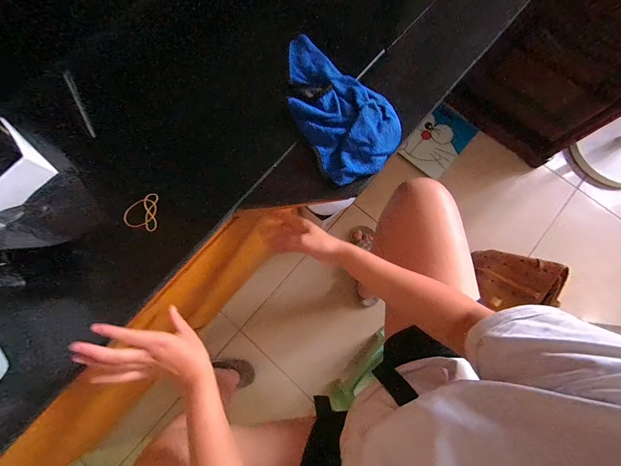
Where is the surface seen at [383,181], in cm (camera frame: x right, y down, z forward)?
(27.3, -19.3, 102.6)

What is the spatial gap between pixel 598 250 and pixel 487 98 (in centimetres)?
74.5

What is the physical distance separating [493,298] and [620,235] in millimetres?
635

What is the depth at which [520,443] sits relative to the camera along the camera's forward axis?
0.205 metres

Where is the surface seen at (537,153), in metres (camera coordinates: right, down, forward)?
(0.845, -0.295, 1.017)

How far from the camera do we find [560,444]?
189 mm

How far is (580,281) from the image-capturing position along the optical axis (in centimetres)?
112.9

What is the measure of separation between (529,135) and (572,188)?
257mm

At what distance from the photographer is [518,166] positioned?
1.079 metres

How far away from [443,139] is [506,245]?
2.119ft

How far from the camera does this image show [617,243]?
3.363 ft

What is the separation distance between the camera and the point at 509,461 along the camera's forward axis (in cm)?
20.1

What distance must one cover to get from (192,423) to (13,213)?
0.398 m

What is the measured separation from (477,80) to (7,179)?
1275 millimetres

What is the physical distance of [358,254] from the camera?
1.510ft

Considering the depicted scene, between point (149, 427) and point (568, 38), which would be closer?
point (568, 38)

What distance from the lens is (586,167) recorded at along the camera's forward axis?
3.233ft

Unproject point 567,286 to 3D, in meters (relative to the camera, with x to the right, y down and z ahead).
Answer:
(1.097, 0.229, 1.164)

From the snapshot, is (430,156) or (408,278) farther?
(430,156)

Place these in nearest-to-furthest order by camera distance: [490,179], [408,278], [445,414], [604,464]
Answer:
[604,464] < [445,414] < [408,278] < [490,179]

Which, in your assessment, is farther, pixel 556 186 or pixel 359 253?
pixel 556 186

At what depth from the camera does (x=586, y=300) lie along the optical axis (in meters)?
1.125

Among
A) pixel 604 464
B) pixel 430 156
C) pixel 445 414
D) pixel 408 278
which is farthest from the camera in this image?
pixel 430 156
